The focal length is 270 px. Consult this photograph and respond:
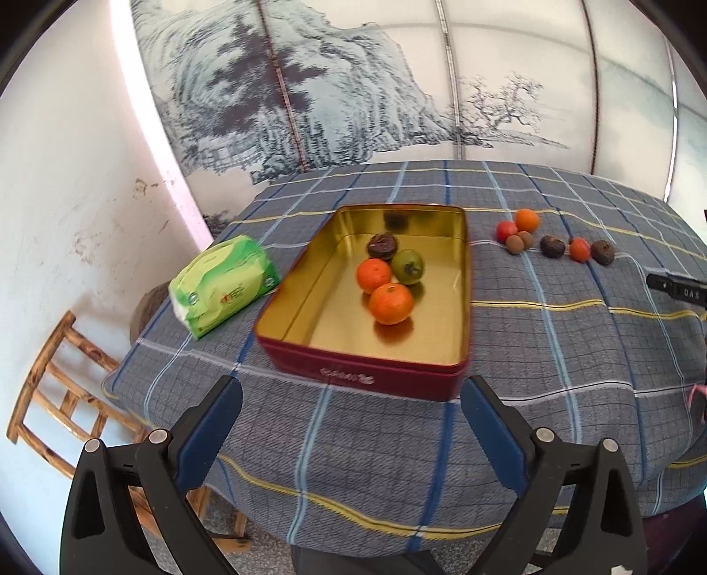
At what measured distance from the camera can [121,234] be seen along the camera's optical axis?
67.2 centimetres

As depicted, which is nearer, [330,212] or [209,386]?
[209,386]

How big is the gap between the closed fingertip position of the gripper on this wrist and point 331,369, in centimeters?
8.4

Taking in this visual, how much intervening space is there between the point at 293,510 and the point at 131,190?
1.066 metres

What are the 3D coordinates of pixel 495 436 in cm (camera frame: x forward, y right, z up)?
(7.2, 4.7, -4.4)

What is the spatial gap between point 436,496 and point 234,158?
100.3 cm

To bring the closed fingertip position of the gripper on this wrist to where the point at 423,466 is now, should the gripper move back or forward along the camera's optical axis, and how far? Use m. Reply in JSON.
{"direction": "forward", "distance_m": 0.033}

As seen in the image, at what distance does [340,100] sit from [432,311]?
70.9cm

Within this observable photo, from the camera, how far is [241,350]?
10.78 inches

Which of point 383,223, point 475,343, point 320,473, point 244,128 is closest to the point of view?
point 320,473

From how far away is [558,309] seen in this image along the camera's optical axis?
0.758 feet

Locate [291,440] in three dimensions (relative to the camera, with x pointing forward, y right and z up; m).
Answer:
(0.196, -0.048, -0.113)

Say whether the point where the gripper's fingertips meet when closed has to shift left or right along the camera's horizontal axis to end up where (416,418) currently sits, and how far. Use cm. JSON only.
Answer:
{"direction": "right", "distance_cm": 5.0}

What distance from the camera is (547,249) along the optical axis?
28.6cm

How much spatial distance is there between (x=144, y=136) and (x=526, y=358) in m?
1.261

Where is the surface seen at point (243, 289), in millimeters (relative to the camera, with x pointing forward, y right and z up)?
(305, -128, 14)

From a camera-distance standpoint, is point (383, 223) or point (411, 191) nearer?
point (383, 223)

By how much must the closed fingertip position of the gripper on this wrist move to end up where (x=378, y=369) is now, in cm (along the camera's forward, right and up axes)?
(5.5, 1.9, -1.3)

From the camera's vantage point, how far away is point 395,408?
0.203 metres

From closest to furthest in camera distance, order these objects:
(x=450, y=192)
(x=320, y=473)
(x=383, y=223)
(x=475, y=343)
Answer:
(x=320, y=473)
(x=475, y=343)
(x=383, y=223)
(x=450, y=192)

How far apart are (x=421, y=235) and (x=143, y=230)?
0.967m

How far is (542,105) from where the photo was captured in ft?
1.643

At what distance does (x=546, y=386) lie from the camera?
0.587 feet

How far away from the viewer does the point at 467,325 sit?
0.190 meters

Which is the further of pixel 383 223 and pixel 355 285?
pixel 383 223

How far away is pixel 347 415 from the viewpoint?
20.6cm

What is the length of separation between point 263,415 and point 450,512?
0.171 m
